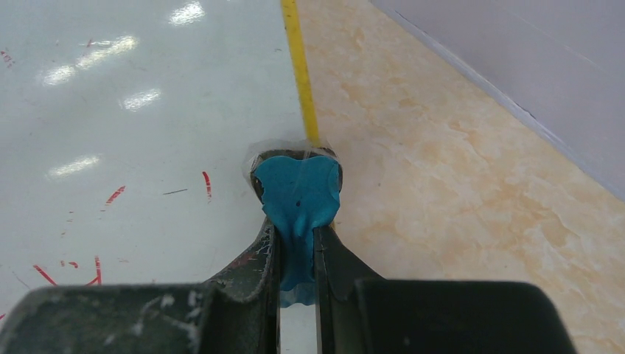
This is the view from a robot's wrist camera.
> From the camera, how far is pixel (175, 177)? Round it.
14cm
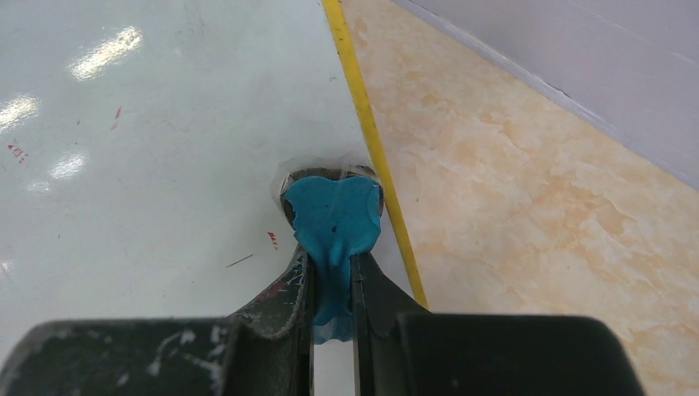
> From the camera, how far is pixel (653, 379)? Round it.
26cm
